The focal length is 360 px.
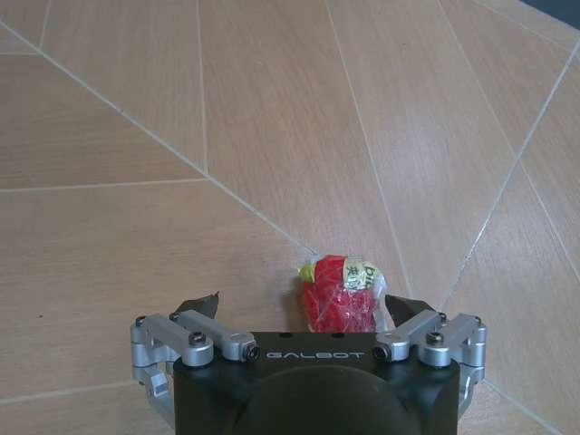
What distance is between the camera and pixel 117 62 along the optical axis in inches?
12.27

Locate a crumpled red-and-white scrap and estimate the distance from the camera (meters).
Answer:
(340, 294), 0.204 meters

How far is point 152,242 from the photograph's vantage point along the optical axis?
24.7 centimetres

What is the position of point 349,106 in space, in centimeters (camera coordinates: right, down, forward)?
(5.7, -10.4, 32.0)

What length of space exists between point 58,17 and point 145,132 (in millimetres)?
159

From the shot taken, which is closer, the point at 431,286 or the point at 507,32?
the point at 431,286

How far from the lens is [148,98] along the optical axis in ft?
0.979

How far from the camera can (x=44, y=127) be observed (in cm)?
27.6

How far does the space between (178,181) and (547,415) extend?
0.980 feet

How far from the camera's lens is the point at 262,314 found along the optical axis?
233 mm

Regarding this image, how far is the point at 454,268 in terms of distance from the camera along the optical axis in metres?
0.266

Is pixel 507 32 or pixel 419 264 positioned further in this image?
pixel 507 32

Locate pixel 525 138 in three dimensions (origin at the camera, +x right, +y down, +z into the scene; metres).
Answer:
(0.226, -0.078, 0.332)

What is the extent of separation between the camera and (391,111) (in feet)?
1.066

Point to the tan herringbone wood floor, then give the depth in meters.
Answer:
(182, 119), 0.293 meters

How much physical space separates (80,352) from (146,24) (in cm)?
29.4

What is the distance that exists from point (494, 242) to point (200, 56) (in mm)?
300

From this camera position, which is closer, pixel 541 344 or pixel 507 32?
pixel 541 344

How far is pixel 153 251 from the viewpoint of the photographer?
0.800 ft
